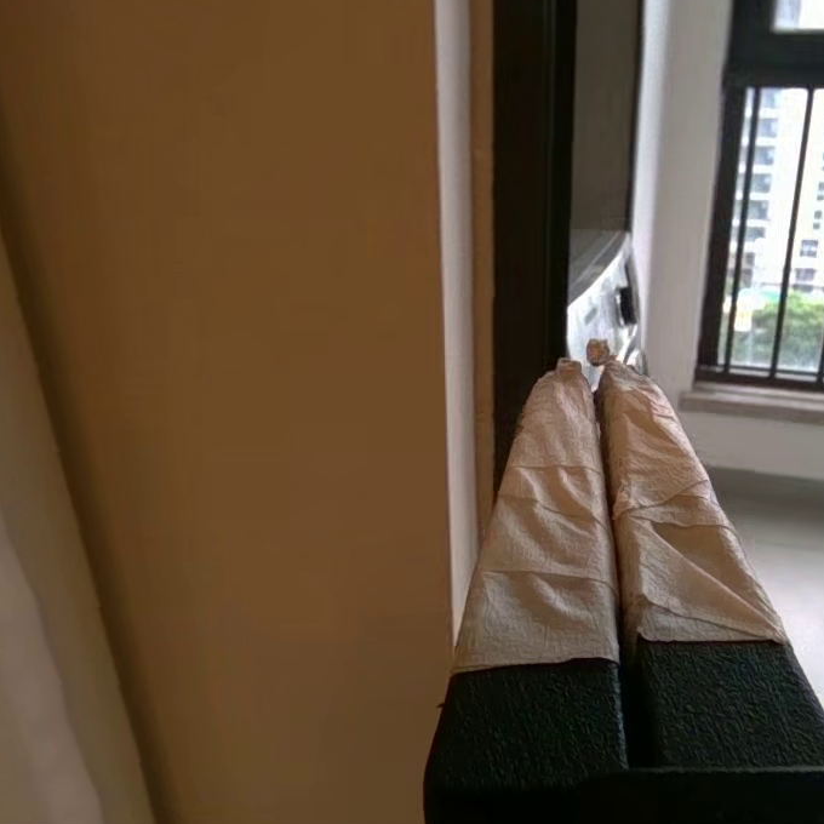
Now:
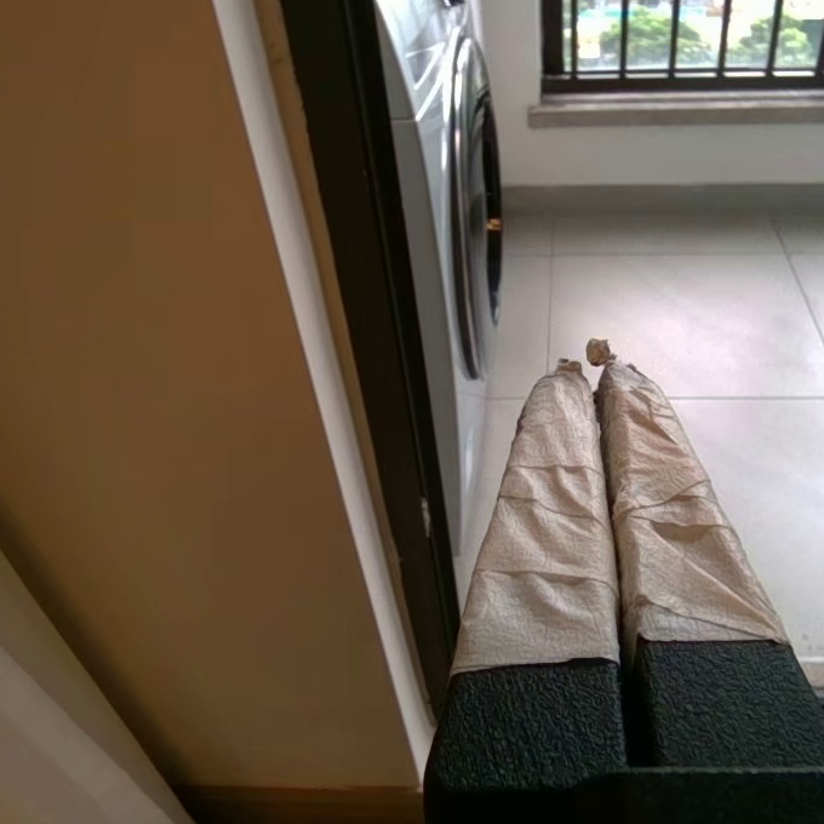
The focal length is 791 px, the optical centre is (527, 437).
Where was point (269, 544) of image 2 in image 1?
[378, 820]
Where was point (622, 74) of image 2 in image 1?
[772, 373]
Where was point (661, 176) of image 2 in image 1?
[802, 468]
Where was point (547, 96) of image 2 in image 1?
[698, 384]
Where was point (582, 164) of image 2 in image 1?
[725, 447]
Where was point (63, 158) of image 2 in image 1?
[299, 469]
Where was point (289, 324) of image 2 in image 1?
[446, 629]
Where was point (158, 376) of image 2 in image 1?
[322, 648]
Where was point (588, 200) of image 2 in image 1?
[727, 481]
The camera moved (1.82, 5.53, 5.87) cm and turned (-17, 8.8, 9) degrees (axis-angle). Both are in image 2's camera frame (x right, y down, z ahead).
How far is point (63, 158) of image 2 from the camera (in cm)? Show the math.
Match in image 1: (299, 469)
Lens distortion: too large to triangulate
Depth ≈ 43.5 cm
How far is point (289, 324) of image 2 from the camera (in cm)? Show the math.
Match in image 1: (446, 629)
Lens distortion: small
Corrected for the turn = (446, 629) rotated by (17, -8.8, -9) degrees = (337, 413)
Shift in y = 413 - 324 = 89 px
Pixels from centre = 413 - 437 = -24 px
Depth = (focal length * move down - pixels from centre * move ahead) / shift = (791 * 5.53 - (-24) * 5.87) / 89 = (4374.23 - (-140.88)) / 89 = 4515.11 / 89 = 50.7 cm
